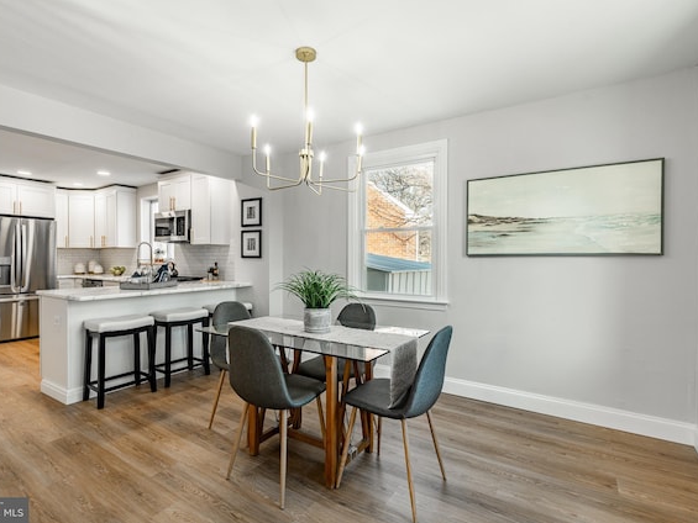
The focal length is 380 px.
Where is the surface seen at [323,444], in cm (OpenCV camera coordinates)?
(-16, 111, 232)

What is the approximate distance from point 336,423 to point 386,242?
2.14 m

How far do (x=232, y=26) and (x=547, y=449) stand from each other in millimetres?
3252

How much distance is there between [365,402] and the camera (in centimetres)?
210

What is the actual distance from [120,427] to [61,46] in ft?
8.52

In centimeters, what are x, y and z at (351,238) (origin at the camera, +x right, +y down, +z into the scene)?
(2, -25, 411)

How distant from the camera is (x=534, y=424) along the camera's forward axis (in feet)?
9.72

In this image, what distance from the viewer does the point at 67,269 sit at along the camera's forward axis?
6.82 m

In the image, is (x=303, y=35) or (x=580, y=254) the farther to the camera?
(x=580, y=254)

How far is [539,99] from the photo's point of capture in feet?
10.2

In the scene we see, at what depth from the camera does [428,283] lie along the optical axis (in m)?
3.76

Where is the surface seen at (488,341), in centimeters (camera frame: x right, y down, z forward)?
(122, 70, 340)

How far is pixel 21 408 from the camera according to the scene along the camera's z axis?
10.2 feet

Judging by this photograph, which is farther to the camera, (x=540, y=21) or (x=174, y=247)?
(x=174, y=247)

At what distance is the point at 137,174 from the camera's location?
18.3ft

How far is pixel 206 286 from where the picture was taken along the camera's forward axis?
4353mm

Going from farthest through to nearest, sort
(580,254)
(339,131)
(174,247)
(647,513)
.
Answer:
(174,247)
(339,131)
(580,254)
(647,513)

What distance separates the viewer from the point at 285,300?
4643 mm

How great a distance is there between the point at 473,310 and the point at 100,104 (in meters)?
3.59

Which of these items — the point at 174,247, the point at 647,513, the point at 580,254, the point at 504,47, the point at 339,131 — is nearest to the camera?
the point at 647,513

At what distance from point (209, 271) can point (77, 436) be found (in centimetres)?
287

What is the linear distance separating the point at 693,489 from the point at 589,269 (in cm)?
144

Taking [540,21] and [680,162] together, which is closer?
[540,21]
